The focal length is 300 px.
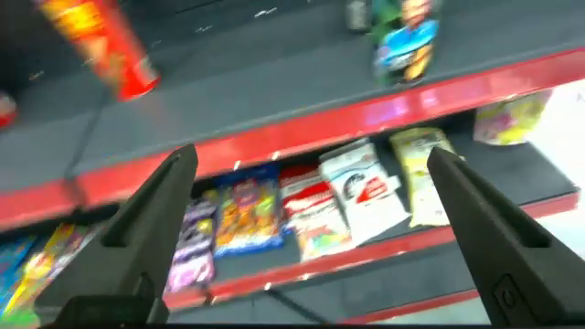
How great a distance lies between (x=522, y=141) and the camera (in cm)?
75.2

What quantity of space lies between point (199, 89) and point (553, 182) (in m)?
0.792

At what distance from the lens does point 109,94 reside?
488mm

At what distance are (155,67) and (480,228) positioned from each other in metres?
0.555

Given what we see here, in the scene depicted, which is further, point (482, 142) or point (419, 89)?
point (482, 142)

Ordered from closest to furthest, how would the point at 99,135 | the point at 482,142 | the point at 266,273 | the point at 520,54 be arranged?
the point at 520,54 < the point at 99,135 < the point at 266,273 < the point at 482,142

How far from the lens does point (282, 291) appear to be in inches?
40.25

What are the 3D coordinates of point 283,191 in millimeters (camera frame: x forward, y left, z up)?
(772, 21, -52)

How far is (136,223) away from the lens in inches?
3.41

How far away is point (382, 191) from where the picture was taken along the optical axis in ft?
2.305

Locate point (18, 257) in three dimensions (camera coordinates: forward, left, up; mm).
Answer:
(819, 748, -234)

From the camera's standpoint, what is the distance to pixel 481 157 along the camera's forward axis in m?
0.758

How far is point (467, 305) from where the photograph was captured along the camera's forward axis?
99.5cm

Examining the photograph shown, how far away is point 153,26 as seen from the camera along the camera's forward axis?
531mm

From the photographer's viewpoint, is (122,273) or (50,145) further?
(50,145)

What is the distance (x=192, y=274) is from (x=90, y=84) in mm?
439

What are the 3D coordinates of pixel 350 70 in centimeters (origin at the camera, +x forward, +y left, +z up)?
(39.8, -7.8, 13.4)

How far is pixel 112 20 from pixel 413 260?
1028 millimetres

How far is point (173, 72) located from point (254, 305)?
81.3 cm

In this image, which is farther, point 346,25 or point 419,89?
point 346,25

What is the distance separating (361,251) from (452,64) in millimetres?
441

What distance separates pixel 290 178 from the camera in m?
0.808

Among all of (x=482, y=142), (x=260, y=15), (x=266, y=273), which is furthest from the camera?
(x=482, y=142)
